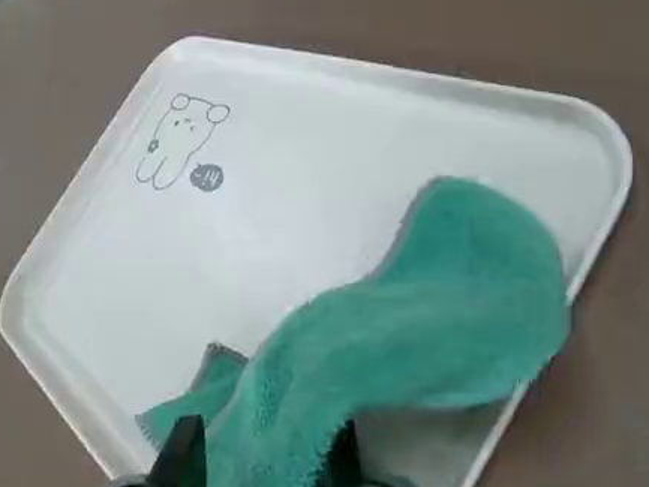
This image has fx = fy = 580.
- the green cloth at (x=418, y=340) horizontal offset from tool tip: right by 4 centimetres
